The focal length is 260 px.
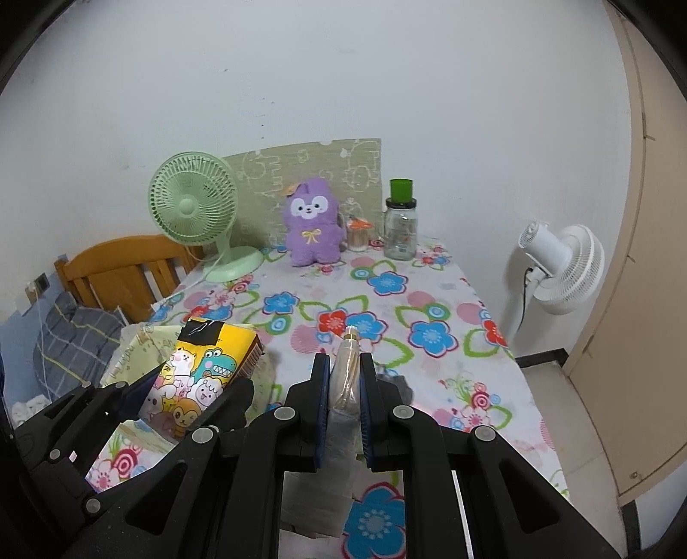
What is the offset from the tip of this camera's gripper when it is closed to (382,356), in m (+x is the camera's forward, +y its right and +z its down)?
(0.249, 0.060, 0.055)

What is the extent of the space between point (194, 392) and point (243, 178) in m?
0.678

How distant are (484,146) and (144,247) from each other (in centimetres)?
110.4

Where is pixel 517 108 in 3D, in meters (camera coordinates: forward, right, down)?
(0.489, 0.507, -0.534)

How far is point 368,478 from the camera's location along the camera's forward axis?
23.1cm

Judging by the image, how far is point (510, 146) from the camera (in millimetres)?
561

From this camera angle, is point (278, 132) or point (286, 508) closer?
point (286, 508)

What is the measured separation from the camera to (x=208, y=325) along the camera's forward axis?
0.465ft

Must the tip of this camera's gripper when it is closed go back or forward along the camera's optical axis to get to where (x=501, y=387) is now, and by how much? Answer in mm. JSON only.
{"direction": "forward", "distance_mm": 172}

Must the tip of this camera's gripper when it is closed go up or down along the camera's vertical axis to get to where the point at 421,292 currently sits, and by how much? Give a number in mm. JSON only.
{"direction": "up", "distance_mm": 41}

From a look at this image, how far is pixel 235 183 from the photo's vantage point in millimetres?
478

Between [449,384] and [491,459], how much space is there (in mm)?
301

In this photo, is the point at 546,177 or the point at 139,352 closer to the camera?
the point at 139,352

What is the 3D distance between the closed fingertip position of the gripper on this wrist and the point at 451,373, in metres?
0.269

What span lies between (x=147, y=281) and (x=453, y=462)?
1.081 m

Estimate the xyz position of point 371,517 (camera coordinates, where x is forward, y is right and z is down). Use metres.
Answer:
(0.193, 0.030, 0.221)

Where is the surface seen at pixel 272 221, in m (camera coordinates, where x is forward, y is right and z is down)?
(0.720, -0.196, -0.208)

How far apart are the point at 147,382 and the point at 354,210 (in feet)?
2.192

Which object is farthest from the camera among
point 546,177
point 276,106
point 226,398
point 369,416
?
point 546,177

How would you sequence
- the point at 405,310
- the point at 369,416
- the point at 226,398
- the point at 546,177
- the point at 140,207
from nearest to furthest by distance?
1. the point at 369,416
2. the point at 226,398
3. the point at 405,310
4. the point at 546,177
5. the point at 140,207

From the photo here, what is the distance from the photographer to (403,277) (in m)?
0.556

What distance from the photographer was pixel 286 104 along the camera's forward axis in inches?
21.07

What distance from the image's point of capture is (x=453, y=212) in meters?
0.692

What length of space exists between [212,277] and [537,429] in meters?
0.723

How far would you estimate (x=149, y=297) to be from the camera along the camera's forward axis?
32.82 inches

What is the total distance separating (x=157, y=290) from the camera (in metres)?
0.833

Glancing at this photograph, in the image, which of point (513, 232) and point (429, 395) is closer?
point (429, 395)
